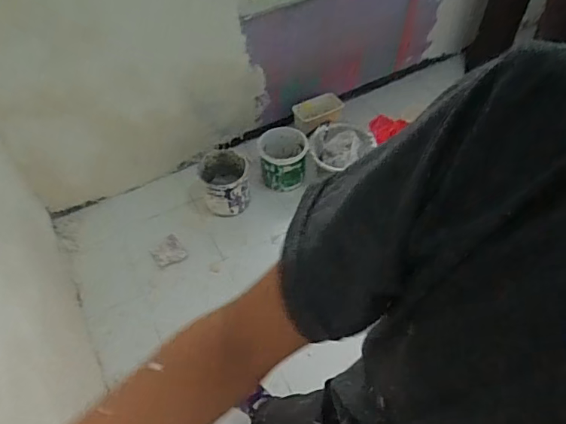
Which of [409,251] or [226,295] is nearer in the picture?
[409,251]

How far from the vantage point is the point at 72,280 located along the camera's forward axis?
174.2 cm

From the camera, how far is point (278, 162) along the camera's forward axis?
1893 millimetres

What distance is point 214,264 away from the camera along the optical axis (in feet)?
5.877

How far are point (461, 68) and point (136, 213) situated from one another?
193.1 cm

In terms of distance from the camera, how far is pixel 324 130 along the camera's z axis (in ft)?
6.491

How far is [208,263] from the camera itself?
1.823 m

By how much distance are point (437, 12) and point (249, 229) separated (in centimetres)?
149.5

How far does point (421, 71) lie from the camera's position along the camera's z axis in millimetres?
2523

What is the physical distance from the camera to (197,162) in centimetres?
204.6

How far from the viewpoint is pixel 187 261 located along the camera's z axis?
1833mm

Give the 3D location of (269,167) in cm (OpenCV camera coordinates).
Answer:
(-5.3, -17.7, 189.0)

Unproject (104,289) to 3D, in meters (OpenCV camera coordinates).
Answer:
(-0.667, 0.288, 1.758)

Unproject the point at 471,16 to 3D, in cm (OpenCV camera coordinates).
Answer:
(99.2, -103.6, 258.8)

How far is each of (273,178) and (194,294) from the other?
55.2 centimetres

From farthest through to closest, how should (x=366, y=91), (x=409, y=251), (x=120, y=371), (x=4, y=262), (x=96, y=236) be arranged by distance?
(x=366, y=91) → (x=96, y=236) → (x=4, y=262) → (x=120, y=371) → (x=409, y=251)

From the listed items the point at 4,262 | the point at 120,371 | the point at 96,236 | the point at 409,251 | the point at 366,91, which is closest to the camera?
the point at 409,251

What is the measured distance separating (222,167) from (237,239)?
29.9cm

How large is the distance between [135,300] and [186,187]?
0.496 metres

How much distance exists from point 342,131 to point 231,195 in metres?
0.533

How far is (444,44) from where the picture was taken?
101.54 inches

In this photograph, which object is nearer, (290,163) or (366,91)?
(290,163)
